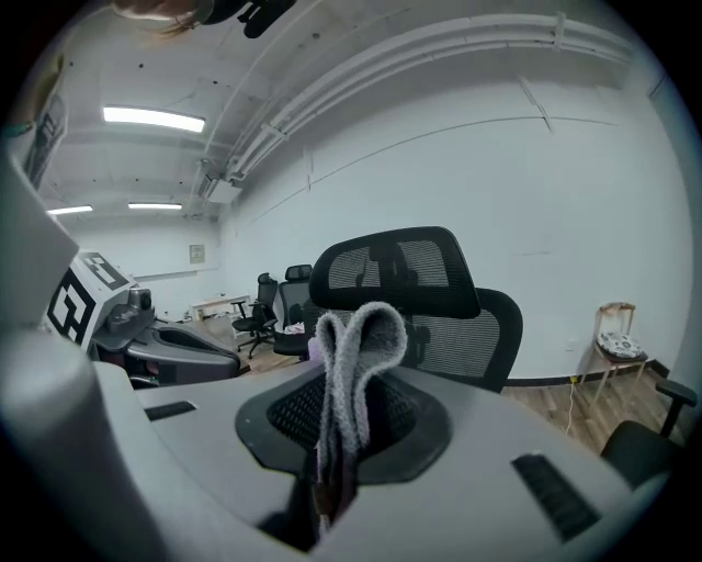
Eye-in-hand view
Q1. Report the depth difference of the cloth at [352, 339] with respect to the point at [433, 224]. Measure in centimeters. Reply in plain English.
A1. Approximately -107 centimeters.

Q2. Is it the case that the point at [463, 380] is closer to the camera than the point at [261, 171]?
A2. yes

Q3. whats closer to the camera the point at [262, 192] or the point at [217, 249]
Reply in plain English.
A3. Closer: the point at [262, 192]

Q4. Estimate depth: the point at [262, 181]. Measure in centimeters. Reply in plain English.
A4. Approximately 242 centimeters.

